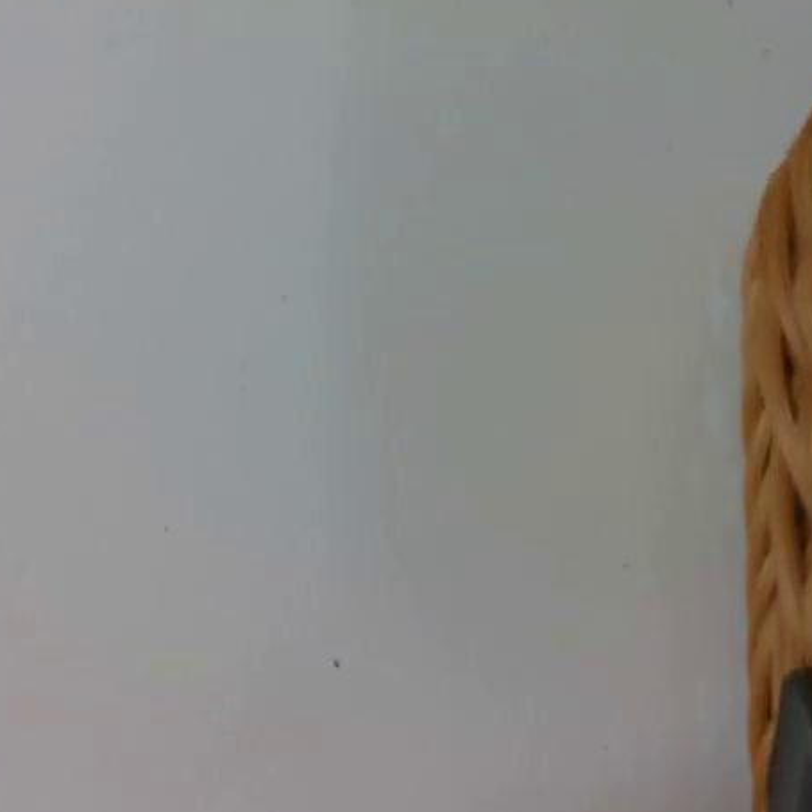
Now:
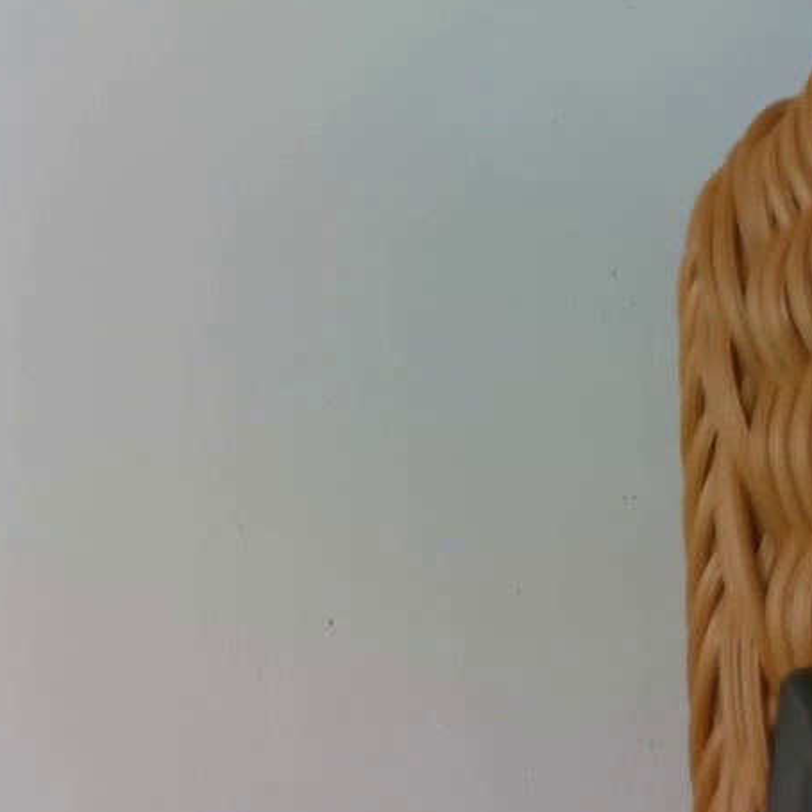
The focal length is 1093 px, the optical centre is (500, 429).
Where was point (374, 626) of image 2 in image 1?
[398, 644]
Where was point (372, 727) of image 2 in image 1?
[413, 803]
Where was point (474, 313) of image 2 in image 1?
[507, 100]
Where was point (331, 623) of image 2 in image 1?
[328, 648]
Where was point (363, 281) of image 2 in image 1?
[315, 62]
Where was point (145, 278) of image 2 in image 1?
out of view
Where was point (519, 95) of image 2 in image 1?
out of view
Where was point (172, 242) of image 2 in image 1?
out of view
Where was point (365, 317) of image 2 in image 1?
[326, 126]
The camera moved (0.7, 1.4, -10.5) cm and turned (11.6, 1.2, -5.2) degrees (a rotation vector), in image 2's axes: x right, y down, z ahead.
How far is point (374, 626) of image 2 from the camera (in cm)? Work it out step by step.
Same point in image 1: (398, 644)
Lens distortion: small
With the camera's turn undone = (398, 644) rotated by (-11.6, -1.2, 5.2) degrees = (337, 875)
Disparity in y = 875 - 626 = 249 px
Pixels from centre = 875 - 429 = 446 px
Depth = (focal length · move down - pixels from centre · move ahead) / disparity = (1093 · 1.4 - 446 · (-10.5)) / 249 = (1530.2 - (-4683)) / 249 = 6213.2 / 249 = 25.0 cm
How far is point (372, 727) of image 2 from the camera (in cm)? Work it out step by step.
Same point in image 1: (413, 803)
Lens distortion: small
With the camera's turn undone = (413, 803) rotated by (-11.6, -1.2, 5.2) degrees = (333, 1062)
Disparity in y = 1062 - 727 = 335 px
Pixels from centre = 1062 - 429 = 633 px
Depth = (focal length · move down - pixels from centre · move ahead) / disparity = (1093 · 1.4 - 633 · (-10.5)) / 335 = (1530.2 - (-6646.5)) / 335 = 8176.7 / 335 = 24.4 cm
